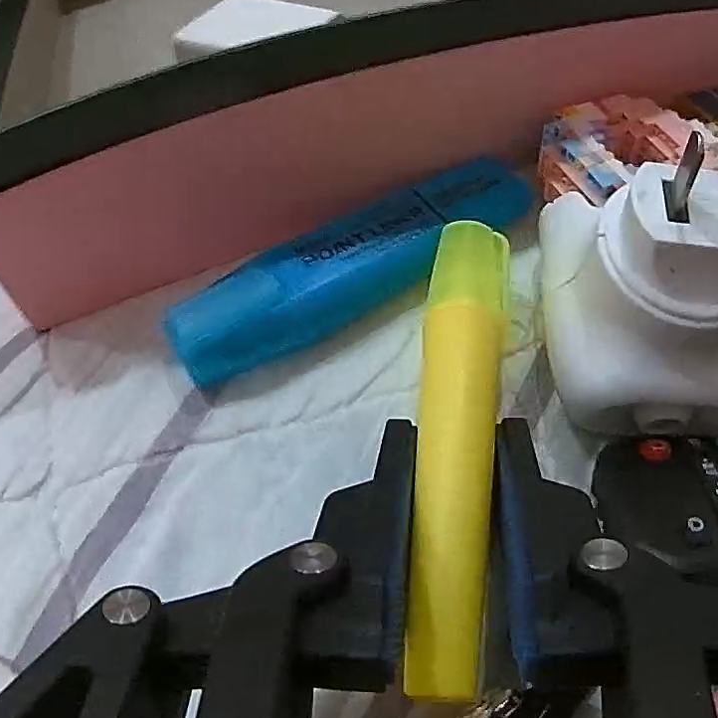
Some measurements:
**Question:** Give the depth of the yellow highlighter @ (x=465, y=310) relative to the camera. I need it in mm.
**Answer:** I'd estimate 119 millimetres.

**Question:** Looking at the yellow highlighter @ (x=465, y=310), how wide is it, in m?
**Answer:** Just about 0.013 metres.

